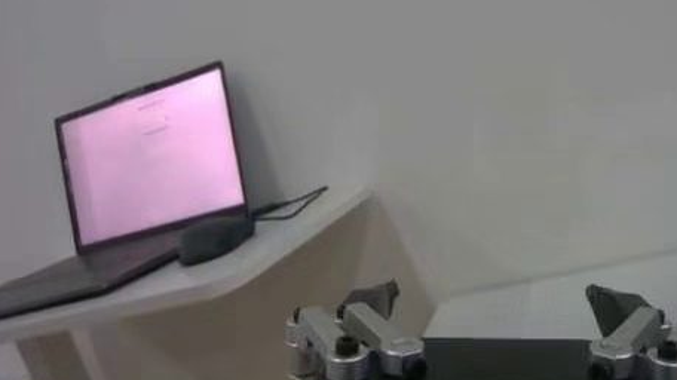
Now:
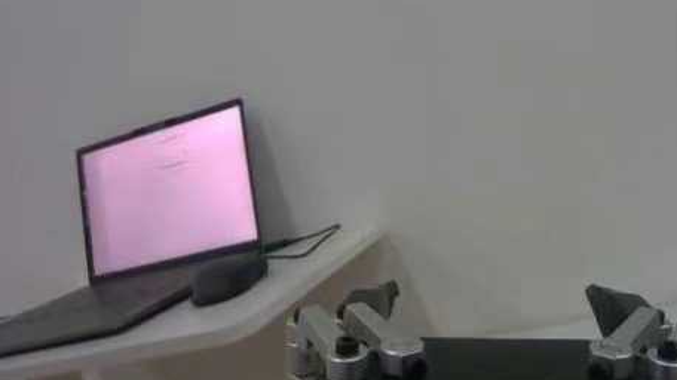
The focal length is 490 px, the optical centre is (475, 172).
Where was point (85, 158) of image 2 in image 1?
[64, 127]
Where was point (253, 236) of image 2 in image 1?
[239, 200]
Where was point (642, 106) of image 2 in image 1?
[627, 59]
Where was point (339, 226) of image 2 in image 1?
[326, 188]
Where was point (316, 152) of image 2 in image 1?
[301, 114]
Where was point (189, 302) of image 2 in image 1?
[177, 262]
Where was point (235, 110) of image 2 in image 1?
[216, 73]
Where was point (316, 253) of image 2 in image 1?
[304, 213]
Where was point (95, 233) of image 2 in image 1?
[79, 202]
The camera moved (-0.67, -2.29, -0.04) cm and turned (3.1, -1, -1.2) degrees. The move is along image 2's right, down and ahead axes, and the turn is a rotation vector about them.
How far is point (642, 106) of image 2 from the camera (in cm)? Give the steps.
Match in image 1: (627, 59)
Lens distortion: small
Corrected for the turn = (627, 59) rotated by (-3.1, 1, 1.2) degrees = (637, 89)
Disparity in y = 89 - 106 = -17 px
Pixels from centre = 89 - 172 = -83 px
Depth = (focal length * move down - pixels from centre * move ahead) / disparity = (490 * (-2.29) - (-83) * (-0.04)) / (-17) = (-1122.1 - 3.32) / (-17) = -1125.42 / (-17) = 66.2 cm
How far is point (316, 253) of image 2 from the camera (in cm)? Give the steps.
Match in image 1: (304, 213)
Lens distortion: small
Corrected for the turn = (304, 213) rotated by (-3.1, 1, 1.2) degrees = (311, 236)
Disparity in y = 236 - 253 = -17 px
Pixels from centre = 236 - 172 = 64 px
Depth = (focal length * move down - pixels from centre * move ahead) / disparity = (490 * (-2.29) - 64 * (-0.04)) / (-17) = (-1122.1 - (-2.56)) / (-17) = -1119.54 / (-17) = 65.9 cm
